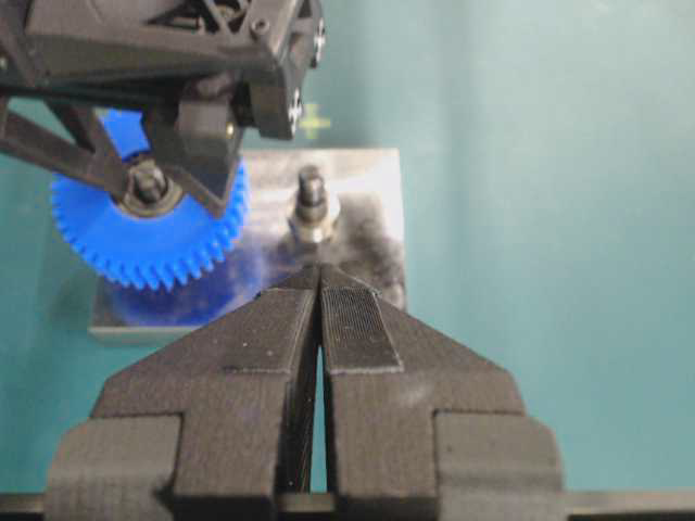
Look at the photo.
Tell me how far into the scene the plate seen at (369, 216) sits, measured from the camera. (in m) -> About 0.311 meters
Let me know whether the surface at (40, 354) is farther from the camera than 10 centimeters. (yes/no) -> Yes
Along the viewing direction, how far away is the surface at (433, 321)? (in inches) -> About 12.1 inches
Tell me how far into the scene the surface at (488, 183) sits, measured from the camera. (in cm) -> About 33.8 centimeters
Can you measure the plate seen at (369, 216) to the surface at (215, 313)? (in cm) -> About 8.0 centimeters
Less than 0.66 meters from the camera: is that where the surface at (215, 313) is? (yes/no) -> Yes
